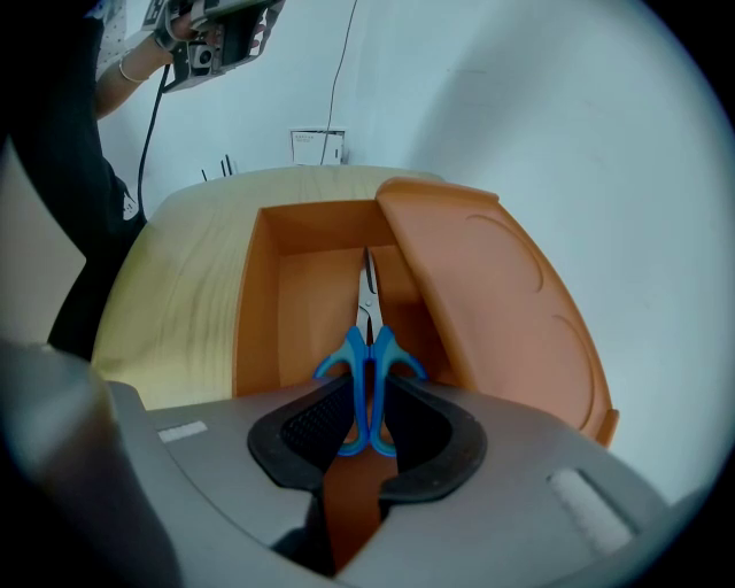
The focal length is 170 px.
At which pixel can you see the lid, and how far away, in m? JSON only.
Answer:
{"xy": [505, 304], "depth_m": 0.091}

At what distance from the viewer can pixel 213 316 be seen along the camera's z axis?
0.393 feet

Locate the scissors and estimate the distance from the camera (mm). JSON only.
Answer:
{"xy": [370, 355], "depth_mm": 107}

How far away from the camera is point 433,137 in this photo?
326 millimetres

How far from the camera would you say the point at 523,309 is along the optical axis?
0.300 feet

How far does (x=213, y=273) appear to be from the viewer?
0.140 meters

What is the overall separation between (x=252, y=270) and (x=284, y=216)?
0.188ft

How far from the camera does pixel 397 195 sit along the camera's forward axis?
0.415ft

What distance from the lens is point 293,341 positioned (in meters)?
0.121

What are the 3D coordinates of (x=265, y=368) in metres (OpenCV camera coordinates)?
(-0.061, 0.047, 0.089)

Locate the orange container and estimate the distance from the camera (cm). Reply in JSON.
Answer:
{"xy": [301, 302], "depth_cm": 13.8}

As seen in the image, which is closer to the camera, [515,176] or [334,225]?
[334,225]

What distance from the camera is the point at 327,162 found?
2.626ft

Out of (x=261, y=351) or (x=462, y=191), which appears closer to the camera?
(x=261, y=351)

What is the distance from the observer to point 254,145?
2.217 feet

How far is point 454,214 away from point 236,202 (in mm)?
283

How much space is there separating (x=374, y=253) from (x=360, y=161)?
2.984 feet

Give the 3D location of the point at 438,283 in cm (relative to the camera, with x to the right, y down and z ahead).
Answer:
(3.7, -0.4, 8.9)

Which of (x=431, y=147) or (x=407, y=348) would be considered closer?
(x=407, y=348)

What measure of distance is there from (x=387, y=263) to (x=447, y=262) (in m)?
0.079
